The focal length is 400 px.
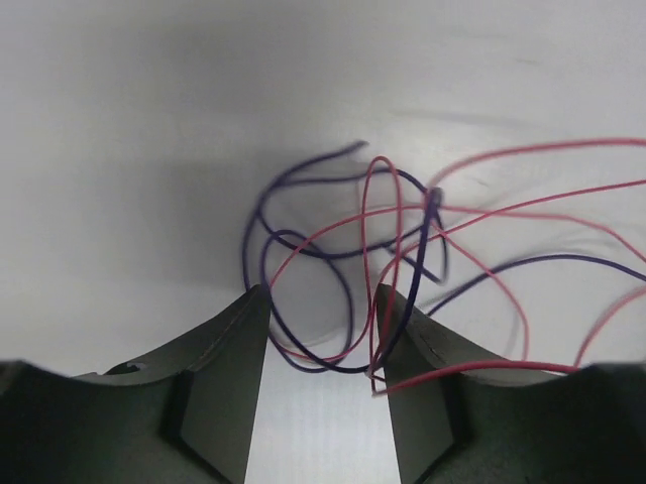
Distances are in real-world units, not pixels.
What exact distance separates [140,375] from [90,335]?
0.346 feet

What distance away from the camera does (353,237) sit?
0.148 metres

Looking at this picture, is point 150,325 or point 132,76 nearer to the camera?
point 132,76

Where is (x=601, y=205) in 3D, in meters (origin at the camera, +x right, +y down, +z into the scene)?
(0.112, -0.019, 0.147)

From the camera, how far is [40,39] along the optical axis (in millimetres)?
124

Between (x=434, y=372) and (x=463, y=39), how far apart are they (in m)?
0.113

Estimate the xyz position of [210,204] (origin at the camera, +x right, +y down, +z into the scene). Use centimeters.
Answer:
(-3.7, -1.8, 14.2)

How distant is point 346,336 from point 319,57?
0.105m

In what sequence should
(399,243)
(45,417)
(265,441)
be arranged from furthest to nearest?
(265,441)
(399,243)
(45,417)

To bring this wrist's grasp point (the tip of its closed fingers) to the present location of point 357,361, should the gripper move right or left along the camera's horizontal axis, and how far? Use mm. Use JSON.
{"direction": "right", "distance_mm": 21}

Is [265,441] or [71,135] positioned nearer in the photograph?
[71,135]

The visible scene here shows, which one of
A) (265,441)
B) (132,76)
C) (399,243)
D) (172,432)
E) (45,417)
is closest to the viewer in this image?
(45,417)

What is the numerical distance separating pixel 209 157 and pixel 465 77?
9.3 cm

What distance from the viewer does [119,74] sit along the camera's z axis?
0.419 ft

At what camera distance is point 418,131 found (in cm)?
13.7

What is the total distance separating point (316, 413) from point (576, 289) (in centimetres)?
12.2

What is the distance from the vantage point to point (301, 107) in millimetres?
133

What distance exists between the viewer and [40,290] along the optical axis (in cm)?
15.0

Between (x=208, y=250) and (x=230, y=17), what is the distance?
0.260ft

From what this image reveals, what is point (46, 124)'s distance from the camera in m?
0.132

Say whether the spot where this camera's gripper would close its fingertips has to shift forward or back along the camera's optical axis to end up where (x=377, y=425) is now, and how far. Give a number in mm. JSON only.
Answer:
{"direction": "forward", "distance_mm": 26}

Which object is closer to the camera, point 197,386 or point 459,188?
point 197,386

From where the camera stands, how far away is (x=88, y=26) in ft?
0.404

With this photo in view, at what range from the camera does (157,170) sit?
13.8cm

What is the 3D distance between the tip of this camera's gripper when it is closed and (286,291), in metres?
0.010

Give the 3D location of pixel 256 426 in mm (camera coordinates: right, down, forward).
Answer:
(-24, 75, 173)

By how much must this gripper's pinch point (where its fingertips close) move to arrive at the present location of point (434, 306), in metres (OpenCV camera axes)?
(0.051, 0.004, 0.009)
